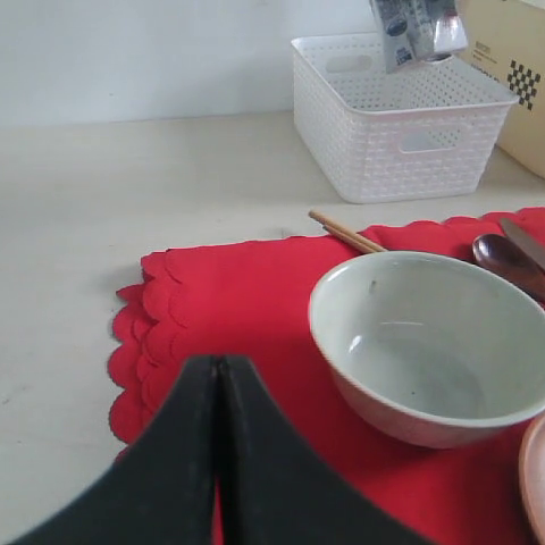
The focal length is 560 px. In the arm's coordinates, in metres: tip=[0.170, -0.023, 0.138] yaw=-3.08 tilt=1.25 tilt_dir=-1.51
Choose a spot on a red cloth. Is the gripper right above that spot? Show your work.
Red cloth: pixel (229, 295)
Spot straight below the gripper: below the picture
Offset right in the picture: about 0.006 m
Offset up in the picture: about 0.210 m
Picture right, in the arm's axes = (cos(yaw), sin(yaw)) = (cos(-3.08), sin(-3.08)) = (-0.998, -0.062)
Picture up, in the arm's axes = (-sin(yaw), cos(yaw)) = (0.062, -0.998)
Move = offset right * picture right + offset up * picture up = 0.006 * (-0.998, -0.062) + 0.210 * (0.062, -0.998) = (0.007, -0.210) m
Goal = tip + move = (0.170, -0.023) + (0.007, -0.210) = (0.177, -0.233) m
Length of the move = sqrt(0.007^2 + (-0.210)^2) = 0.210 m
Lined up (within 0.02 m)? 0.210 >= 0.02, so no
